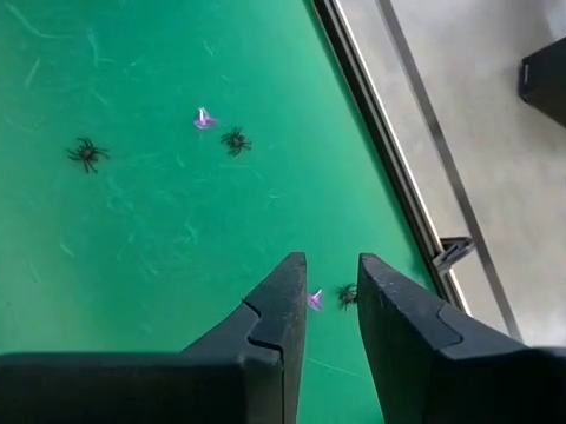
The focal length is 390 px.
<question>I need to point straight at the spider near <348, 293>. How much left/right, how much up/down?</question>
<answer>Right by 4.1 centimeters, down by 19.5 centimeters.</answer>
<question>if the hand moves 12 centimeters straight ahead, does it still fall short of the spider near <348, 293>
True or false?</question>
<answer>True.</answer>
